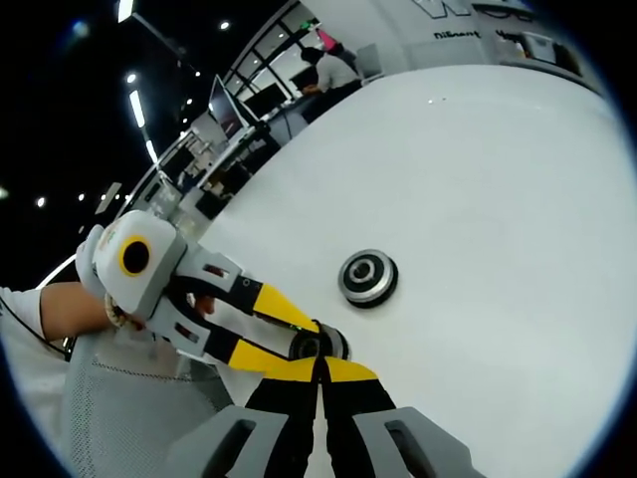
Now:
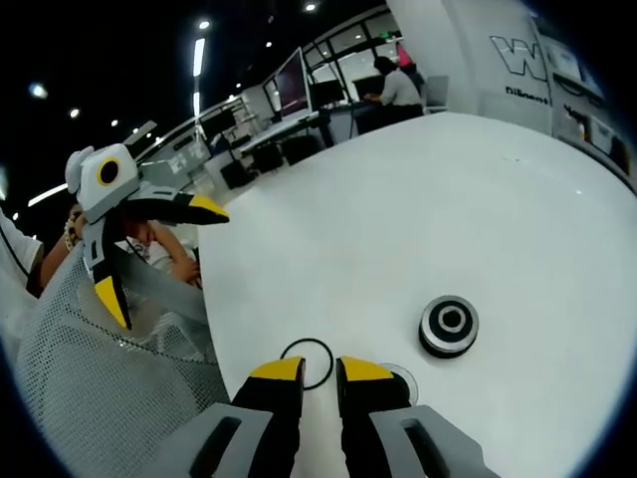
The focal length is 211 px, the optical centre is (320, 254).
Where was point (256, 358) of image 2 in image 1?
hidden
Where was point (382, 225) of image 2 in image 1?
[314, 210]
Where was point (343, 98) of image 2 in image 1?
[286, 98]
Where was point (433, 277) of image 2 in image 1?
[356, 239]
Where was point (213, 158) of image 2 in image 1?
[185, 197]
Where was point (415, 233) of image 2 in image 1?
[341, 206]
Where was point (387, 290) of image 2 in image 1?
[319, 264]
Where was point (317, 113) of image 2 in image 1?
[253, 128]
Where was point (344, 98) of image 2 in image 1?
[287, 98]
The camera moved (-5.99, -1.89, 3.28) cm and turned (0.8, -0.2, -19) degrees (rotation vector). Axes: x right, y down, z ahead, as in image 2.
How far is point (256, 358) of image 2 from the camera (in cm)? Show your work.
Match in image 1: hidden, so can't triangulate
Estimated depth ≈ 15.8 cm
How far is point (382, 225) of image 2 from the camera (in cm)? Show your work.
Match in image 1: (314, 210)
Lens distortion: small
Without the rotation = (314, 210) rotated by (-0.8, 0.2, 19) degrees = (329, 214)
Disparity in x = 329 - 382 = -53 px
Pixels from centre = 329 - 320 = 9 px
Depth = (focal length × move right - pixels from centre × move ahead) / disparity = (211 × (-5.99) - 9 × 3.28) / (-53) = (-1263.89 - 29.52) / (-53) = -1293.41 / (-53) = 24.4 cm
